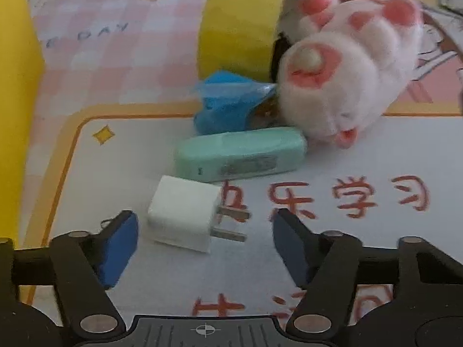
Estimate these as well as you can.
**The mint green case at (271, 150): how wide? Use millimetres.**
About 25 millimetres.

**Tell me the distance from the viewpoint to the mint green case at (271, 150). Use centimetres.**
I'd say 18.5 centimetres.

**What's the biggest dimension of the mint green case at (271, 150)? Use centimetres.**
6.9 centimetres, roughly.

